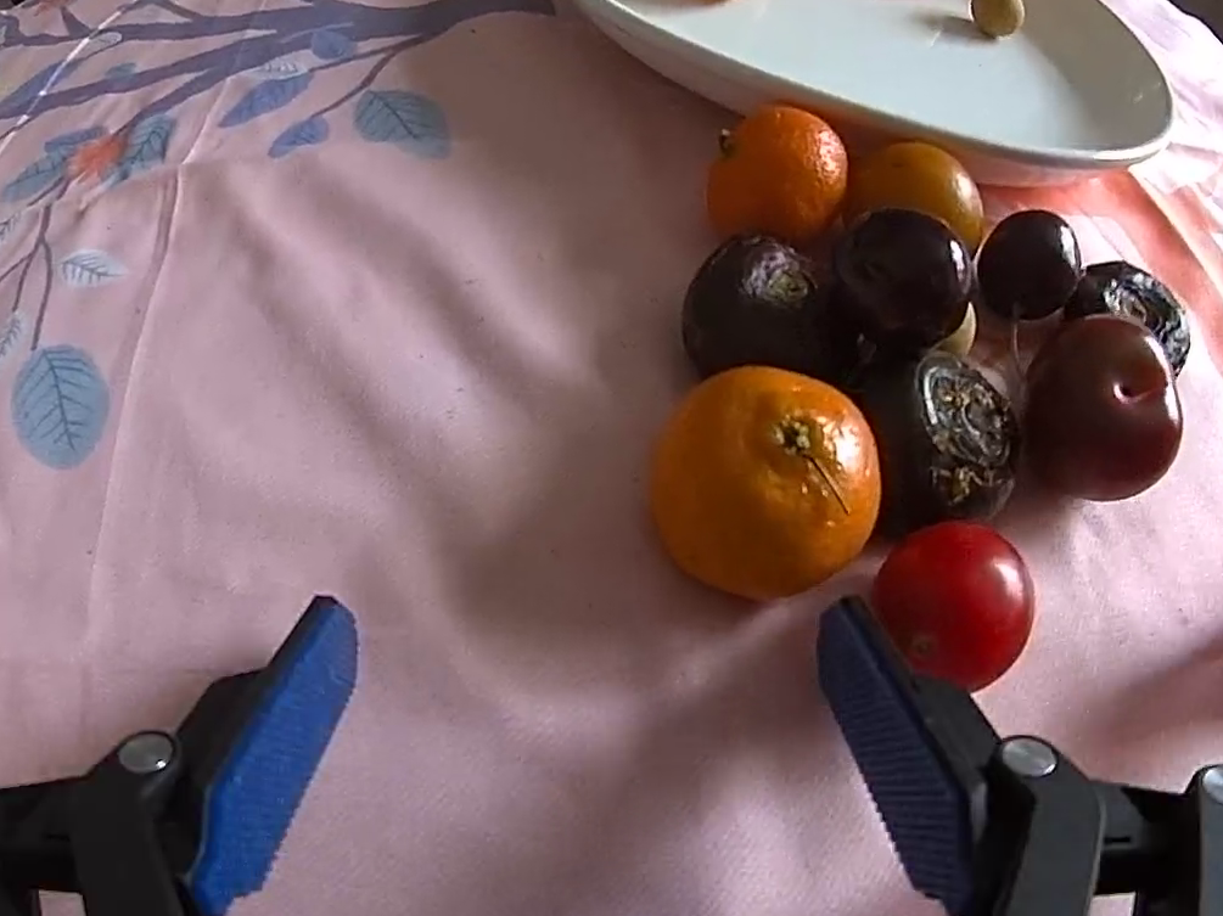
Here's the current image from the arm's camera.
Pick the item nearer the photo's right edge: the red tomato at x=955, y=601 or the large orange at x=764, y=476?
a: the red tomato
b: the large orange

a

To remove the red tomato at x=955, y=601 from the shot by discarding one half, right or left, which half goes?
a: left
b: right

b

